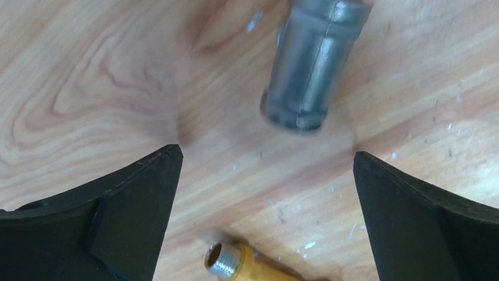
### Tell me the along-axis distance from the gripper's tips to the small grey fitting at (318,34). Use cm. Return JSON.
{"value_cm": 0.7}

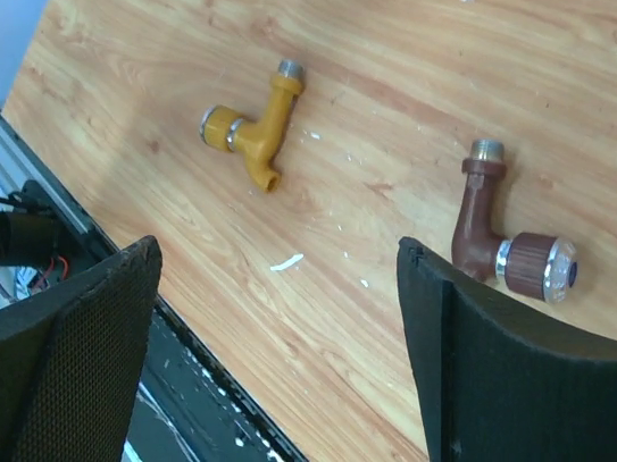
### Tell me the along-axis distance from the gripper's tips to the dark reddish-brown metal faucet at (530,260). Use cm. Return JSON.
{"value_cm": 6.3}

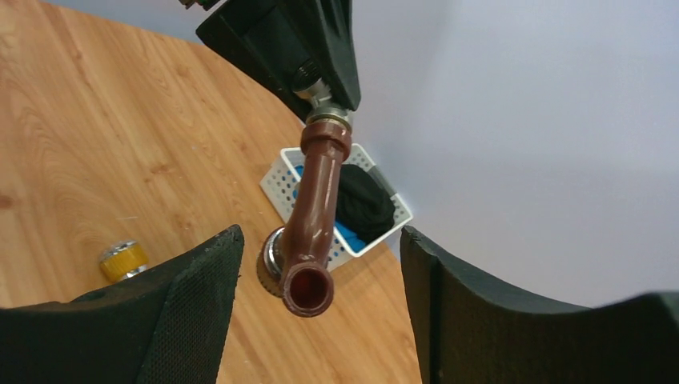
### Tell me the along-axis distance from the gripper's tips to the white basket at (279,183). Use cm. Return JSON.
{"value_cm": 29.2}

